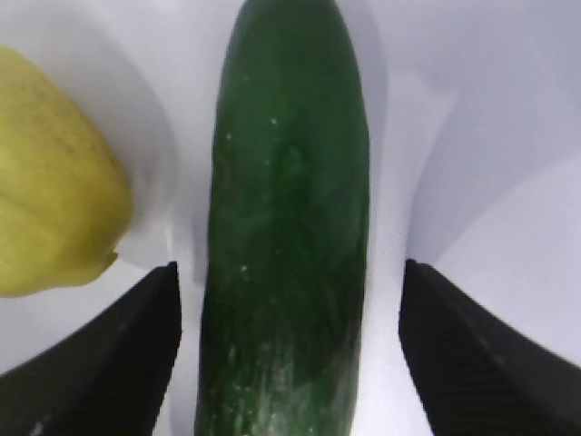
fingertips to the cucumber, full move in tool frame pls
0.0 inches left, 1.1 inches up, 0.5 inches back
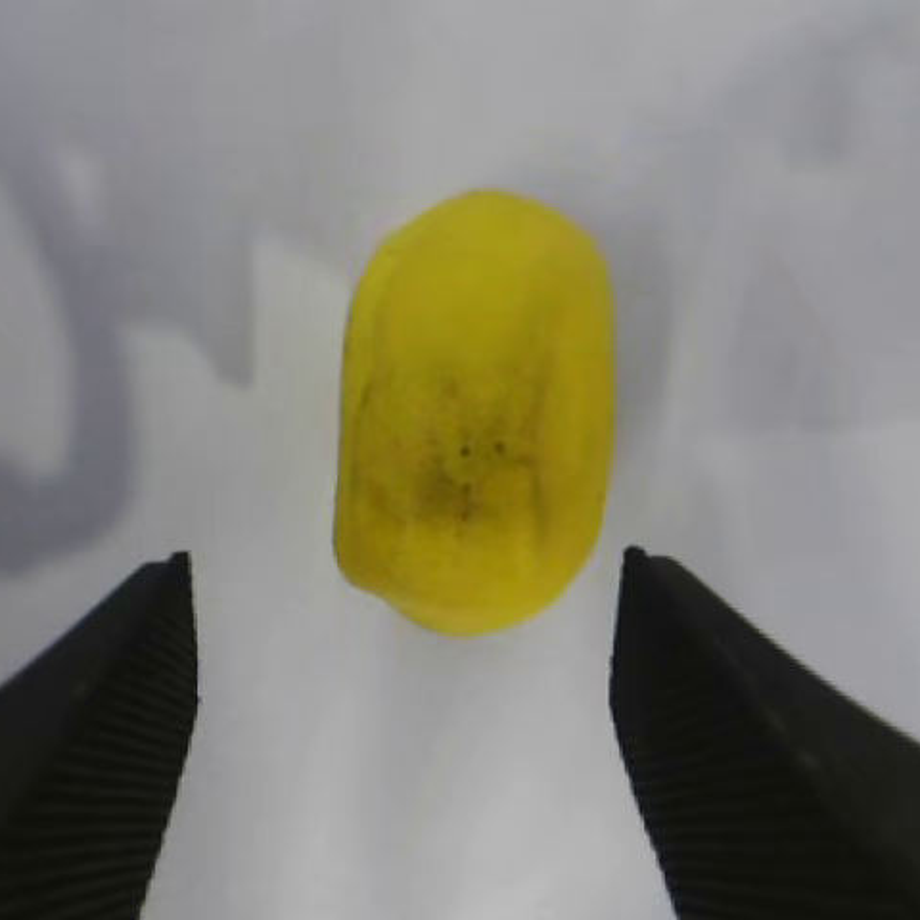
fingertips to the lemon @ <478, 411>, full move in tool frame pls
0.4 inches right, 0.8 inches up, 0.8 inches forward
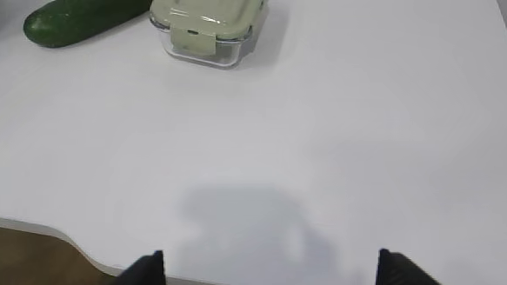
fingertips to the cucumber @ <76, 19>, full move in tool frame pls
7.4 inches left, 2.1 inches up, 14.8 inches forward
